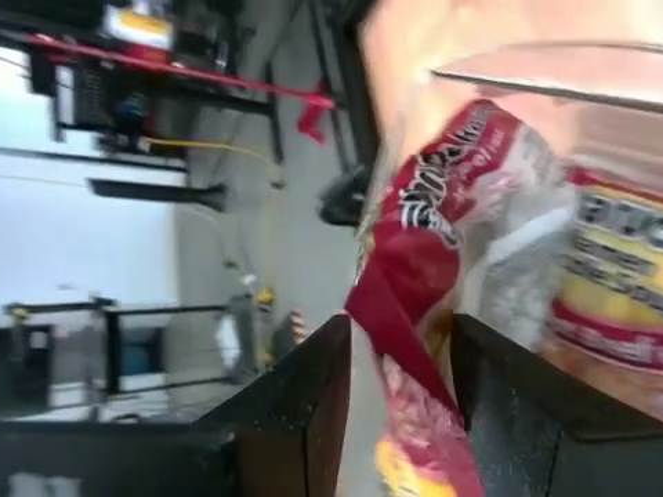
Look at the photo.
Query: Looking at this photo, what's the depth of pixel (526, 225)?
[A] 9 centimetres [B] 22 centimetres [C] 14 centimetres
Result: [C] 14 centimetres
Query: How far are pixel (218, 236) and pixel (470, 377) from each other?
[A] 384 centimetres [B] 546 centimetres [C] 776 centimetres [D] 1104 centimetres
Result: [A] 384 centimetres
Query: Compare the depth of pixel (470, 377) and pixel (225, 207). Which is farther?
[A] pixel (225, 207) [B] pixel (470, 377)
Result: [A] pixel (225, 207)
